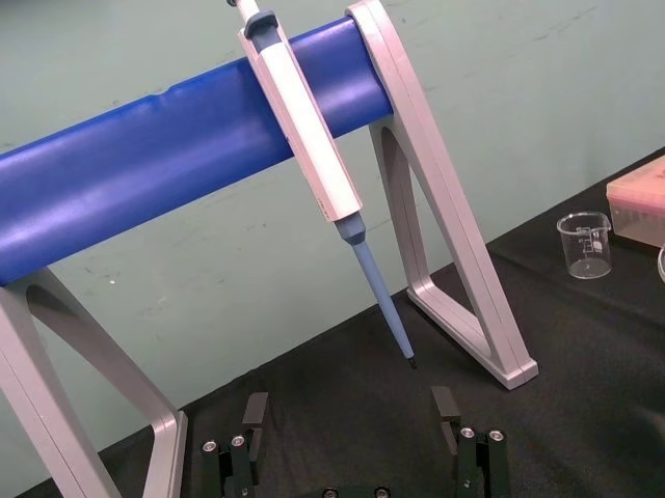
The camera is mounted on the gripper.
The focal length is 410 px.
| which farther point (38, 205) vs point (569, 278) | point (569, 278) |
| which farther point (425, 305) vs point (207, 236) | point (207, 236) |
| which farther point (442, 164) vs point (636, 133) | point (636, 133) |
| point (231, 119) camera distance (centimeters) | 26 |
